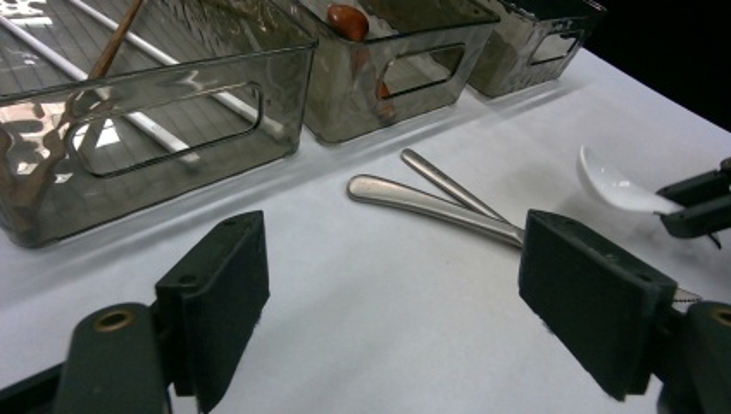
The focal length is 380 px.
For the log: distance between the point at (469, 276) and the spoon at (614, 183), in cm? Roughly is fine. 13
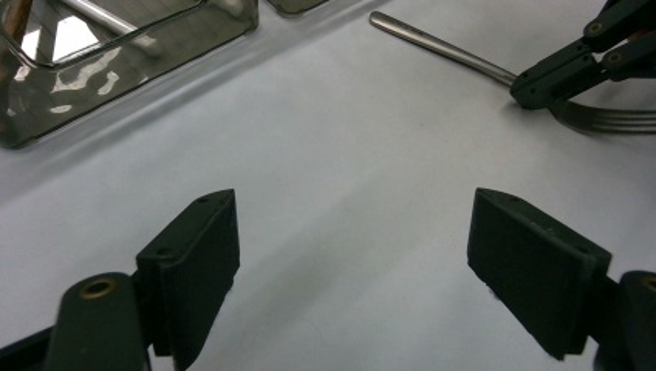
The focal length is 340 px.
For the log: distance between the point at (218, 47) and the fork at (503, 73), in cm? Roughly is fine. 18
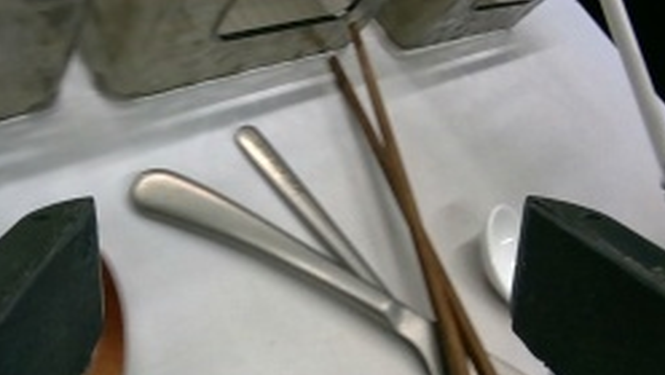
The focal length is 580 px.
For the log: distance between the point at (12, 293) and the point at (288, 156), in cm? Roughly is fine. 19
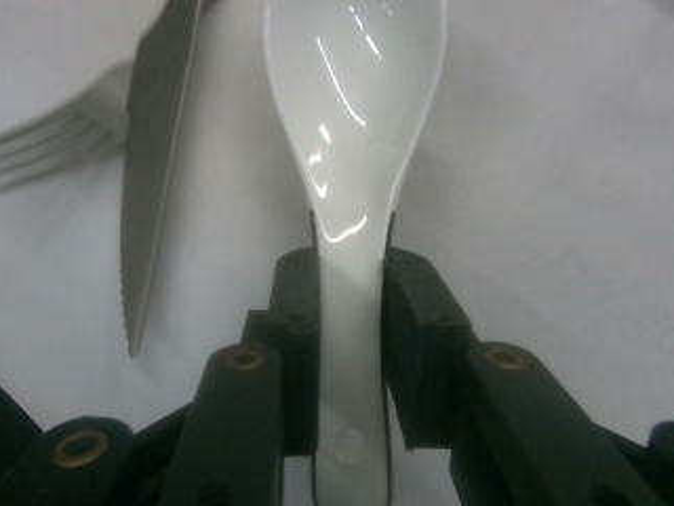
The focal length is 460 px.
For the log: distance between the steel knife at (150, 138) and the white ceramic spoon at (352, 95), in cm? Roughly is fine. 7
